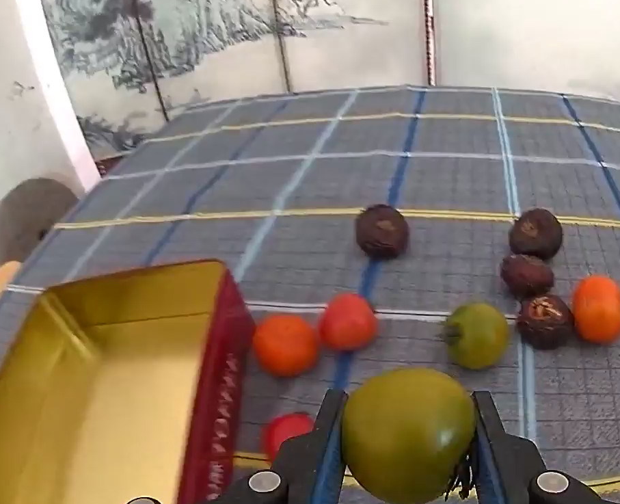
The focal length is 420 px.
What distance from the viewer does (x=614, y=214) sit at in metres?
0.28

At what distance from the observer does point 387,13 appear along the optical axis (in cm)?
85.2

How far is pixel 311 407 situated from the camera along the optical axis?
0.717ft

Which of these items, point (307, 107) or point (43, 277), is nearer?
point (43, 277)

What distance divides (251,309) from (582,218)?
269mm

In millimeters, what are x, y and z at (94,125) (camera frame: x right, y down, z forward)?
(-908, -523, 1520)

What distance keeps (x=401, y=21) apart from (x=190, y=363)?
0.87 m

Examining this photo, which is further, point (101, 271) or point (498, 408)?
point (101, 271)

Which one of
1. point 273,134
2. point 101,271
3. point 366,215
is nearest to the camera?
point 366,215

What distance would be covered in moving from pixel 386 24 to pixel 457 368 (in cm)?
89.1

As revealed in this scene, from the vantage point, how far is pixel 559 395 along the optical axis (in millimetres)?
184

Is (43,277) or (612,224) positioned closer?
(612,224)

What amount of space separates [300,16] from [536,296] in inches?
41.45

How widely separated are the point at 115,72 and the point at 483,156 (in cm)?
142.5

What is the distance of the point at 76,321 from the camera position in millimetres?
302

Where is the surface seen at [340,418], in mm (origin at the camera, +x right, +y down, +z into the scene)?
(7, 42, 102)

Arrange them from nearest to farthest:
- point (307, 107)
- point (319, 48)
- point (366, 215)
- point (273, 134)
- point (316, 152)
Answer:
point (366, 215), point (316, 152), point (273, 134), point (307, 107), point (319, 48)

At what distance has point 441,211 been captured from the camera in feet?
1.08

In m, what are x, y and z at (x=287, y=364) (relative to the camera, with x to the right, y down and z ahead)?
(-0.014, 0.061, 0.225)

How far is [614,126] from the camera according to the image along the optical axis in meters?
0.41

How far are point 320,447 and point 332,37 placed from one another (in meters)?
1.09

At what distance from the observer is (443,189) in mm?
356

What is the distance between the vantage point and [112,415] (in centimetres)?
24.3
